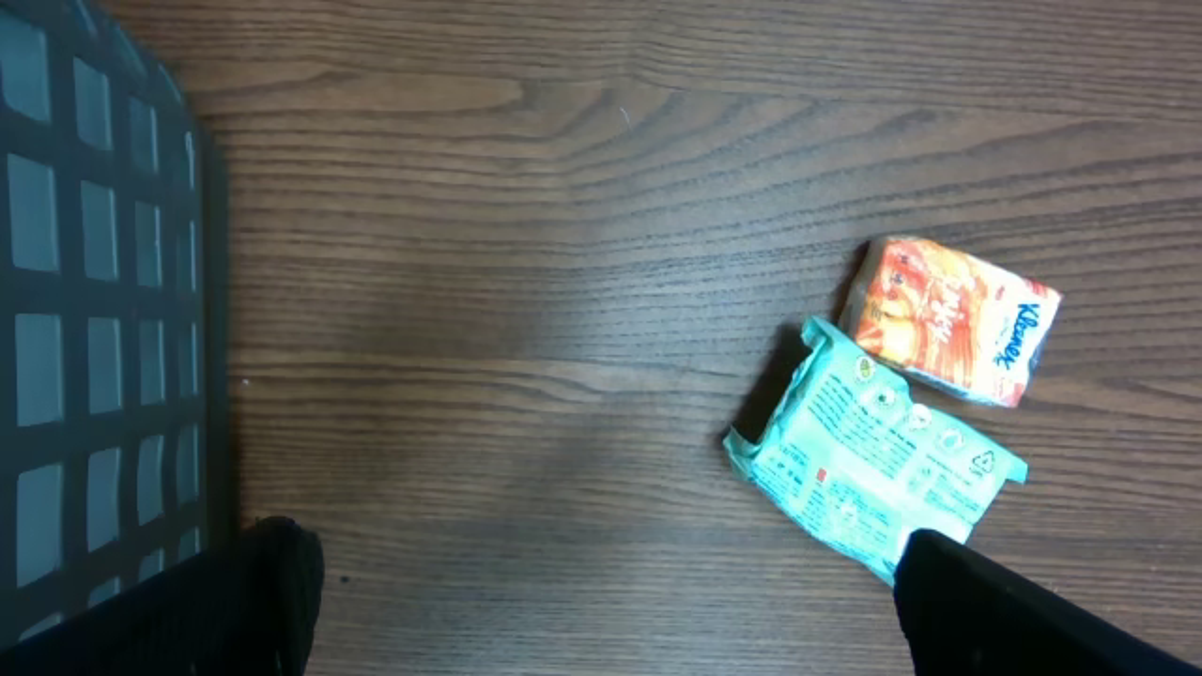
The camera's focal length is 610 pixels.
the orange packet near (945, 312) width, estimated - 5 cm.
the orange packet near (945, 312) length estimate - 8 cm.
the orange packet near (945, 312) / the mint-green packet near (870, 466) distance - 7 cm.
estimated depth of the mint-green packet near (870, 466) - 25 cm.
